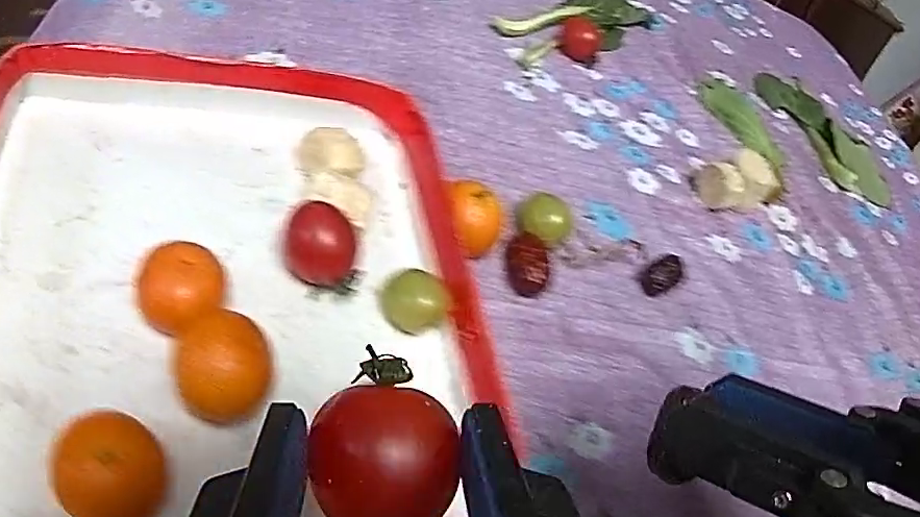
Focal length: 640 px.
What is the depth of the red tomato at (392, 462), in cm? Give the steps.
Actual size ≈ 3.2 cm
Opposite edges: (322, 405), (448, 508)
Size in the image = √((448 - 322)² + (508 - 405)²) = 163 px
Distance from the camera = focal length × actual size / size in the image = 640 × 3.2 / 163 = 12.6 cm
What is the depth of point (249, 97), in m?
0.30
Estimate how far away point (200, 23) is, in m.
0.37
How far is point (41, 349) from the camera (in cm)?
20.6
